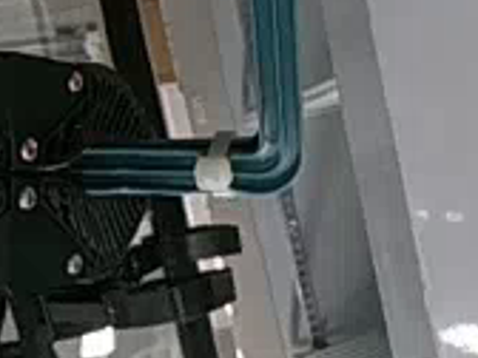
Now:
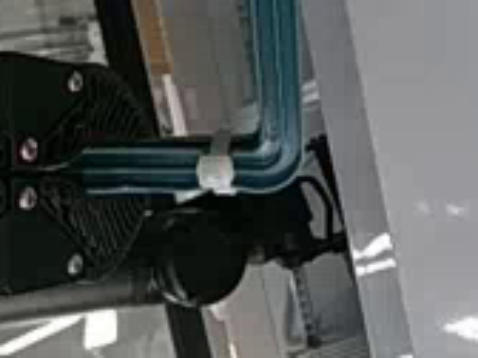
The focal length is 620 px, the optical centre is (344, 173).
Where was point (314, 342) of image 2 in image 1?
[320, 343]
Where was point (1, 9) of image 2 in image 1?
[2, 19]
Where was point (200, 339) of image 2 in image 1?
[207, 344]
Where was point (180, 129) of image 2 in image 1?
[183, 133]
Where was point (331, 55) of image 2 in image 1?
[357, 70]
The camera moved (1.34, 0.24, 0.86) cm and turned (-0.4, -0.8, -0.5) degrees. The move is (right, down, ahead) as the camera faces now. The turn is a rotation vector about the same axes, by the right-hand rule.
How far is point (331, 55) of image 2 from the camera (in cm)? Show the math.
In image 1: (357, 70)
Lens distortion: small
Without the rotation = (357, 70) rotated by (0.4, 0.8, 0.5) degrees = (367, 66)
Shift in x = 367 - 331 = 36 px
Pixels from centre = 367 - 344 = 23 px
Depth = (focal length * move right - pixels from centre * move ahead) / shift = (620 * 1.34 - 23 * 0.86) / 36 = (830.8 - 19.78) / 36 = 811.02 / 36 = 22.5 cm
